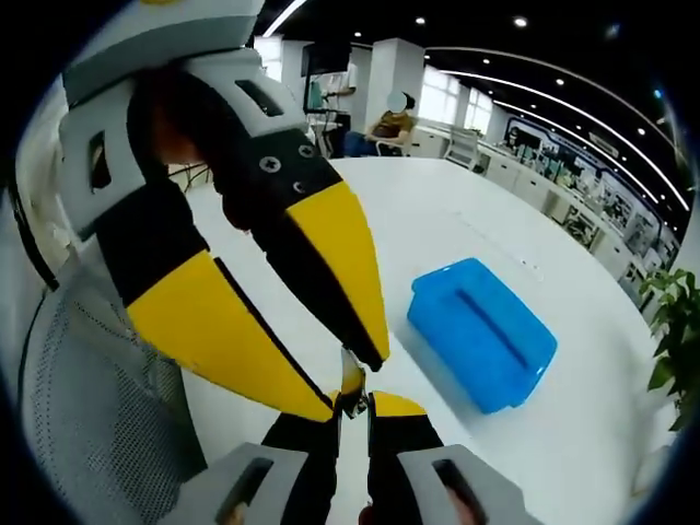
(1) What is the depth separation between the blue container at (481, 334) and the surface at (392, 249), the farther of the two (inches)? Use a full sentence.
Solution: The distance from the camera to the surface at (392, 249) exceeds that to the blue container at (481, 334) by 4.4 inches.
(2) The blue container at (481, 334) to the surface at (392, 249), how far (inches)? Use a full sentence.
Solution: The Euclidean distance from the blue container at (481, 334) to the surface at (392, 249) measures 7.4 inches.
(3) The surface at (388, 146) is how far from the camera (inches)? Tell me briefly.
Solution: The surface at (388, 146) sits 74.3 inches from the camera.
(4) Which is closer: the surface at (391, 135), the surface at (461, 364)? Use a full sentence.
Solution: Comparing how far the surface at (391, 135) and the surface at (461, 364) are from the camera, the nearer is the surface at (461, 364).
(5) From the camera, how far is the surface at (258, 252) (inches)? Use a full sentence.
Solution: The camera is separated from the surface at (258, 252) by 13.0 inches.
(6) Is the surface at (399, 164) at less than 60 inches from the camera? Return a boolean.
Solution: true
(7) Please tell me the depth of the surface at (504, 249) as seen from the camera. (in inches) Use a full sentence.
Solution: In this image, the depth of the surface at (504, 249) is roughly 16.3 inches.
